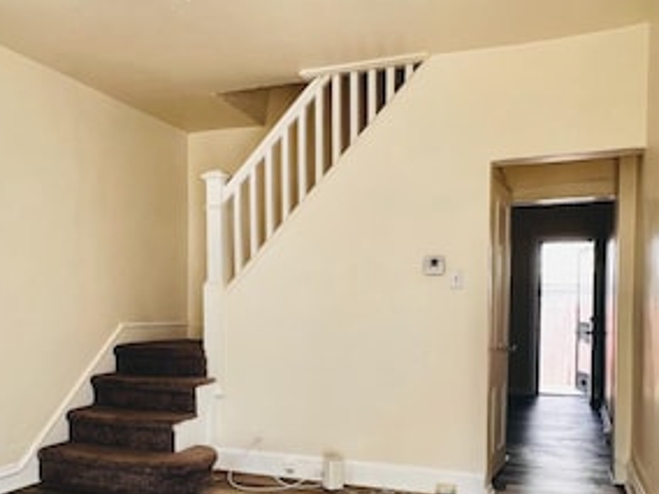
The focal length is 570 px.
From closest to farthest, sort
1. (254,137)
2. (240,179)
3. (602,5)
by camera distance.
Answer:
1. (602,5)
2. (240,179)
3. (254,137)

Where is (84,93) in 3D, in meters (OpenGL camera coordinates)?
(-1.64, 0.99, -4.18)

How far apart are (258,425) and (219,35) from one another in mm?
2392

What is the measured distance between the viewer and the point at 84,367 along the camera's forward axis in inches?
159

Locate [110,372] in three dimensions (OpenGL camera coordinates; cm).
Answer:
(-162, -97, -423)

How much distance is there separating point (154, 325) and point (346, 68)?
8.24 feet

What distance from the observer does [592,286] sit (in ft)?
22.8

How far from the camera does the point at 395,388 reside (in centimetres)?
344

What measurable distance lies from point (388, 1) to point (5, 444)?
333 cm

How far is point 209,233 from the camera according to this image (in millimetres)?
4058

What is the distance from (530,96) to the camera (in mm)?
3340

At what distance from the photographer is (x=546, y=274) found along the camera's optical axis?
26.6 ft

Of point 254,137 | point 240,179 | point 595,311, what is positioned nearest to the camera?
point 240,179

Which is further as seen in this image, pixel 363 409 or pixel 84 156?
pixel 84 156

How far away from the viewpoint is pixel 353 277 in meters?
3.63

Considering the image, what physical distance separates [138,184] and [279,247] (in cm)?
148

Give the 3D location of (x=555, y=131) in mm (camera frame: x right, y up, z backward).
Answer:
(1282, 616, -3261)

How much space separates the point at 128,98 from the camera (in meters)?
4.46

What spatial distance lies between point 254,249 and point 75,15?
5.38ft

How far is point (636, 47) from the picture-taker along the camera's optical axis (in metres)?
3.15

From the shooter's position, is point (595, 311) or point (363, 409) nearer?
point (363, 409)

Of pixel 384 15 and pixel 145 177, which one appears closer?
pixel 384 15

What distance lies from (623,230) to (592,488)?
1.66m
